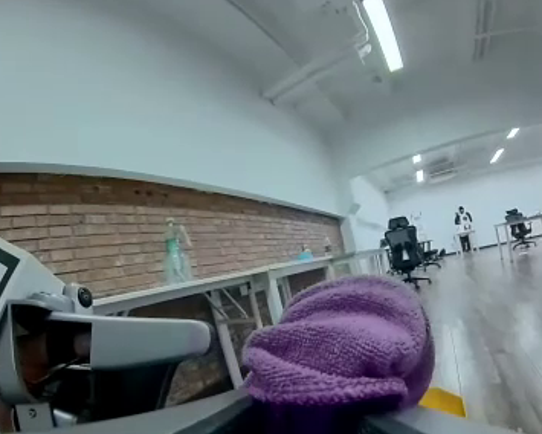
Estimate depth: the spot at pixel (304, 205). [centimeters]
282.7cm

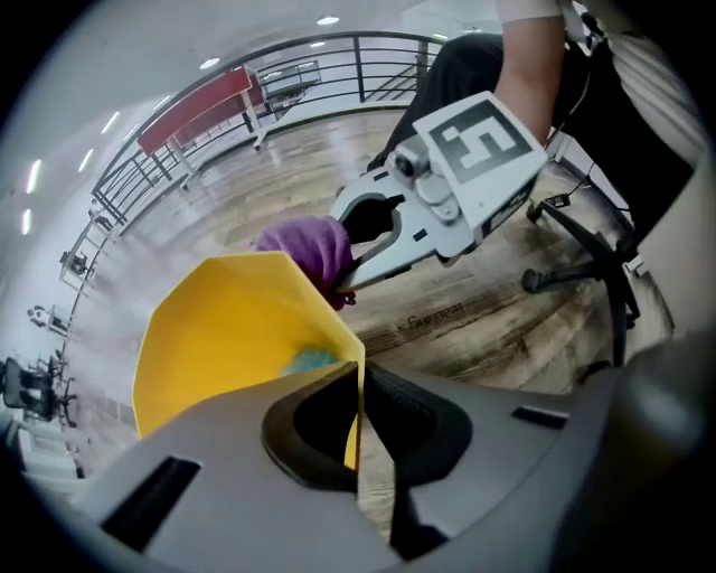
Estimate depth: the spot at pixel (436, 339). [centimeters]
34.5cm

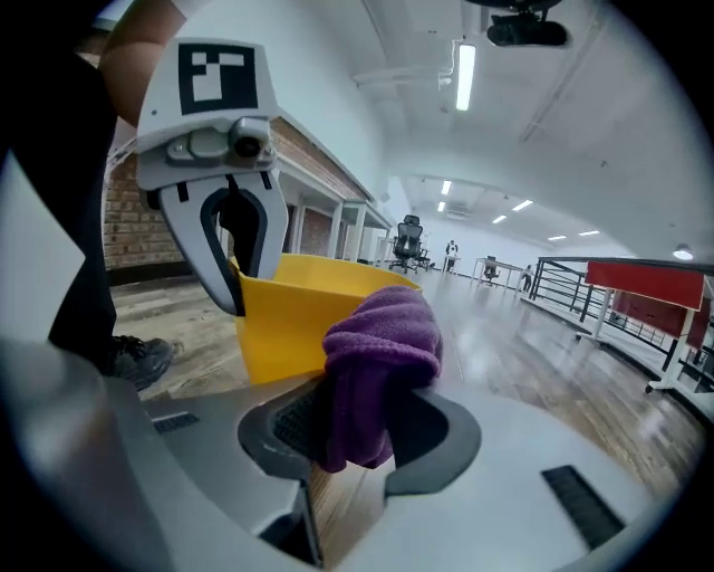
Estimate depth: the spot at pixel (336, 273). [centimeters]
31.7cm

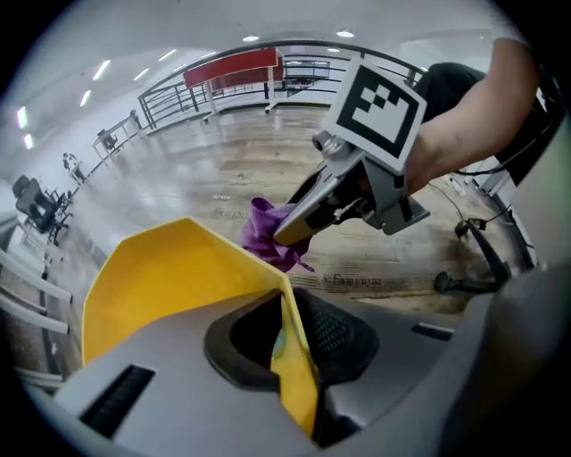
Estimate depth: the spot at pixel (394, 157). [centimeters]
7.5cm

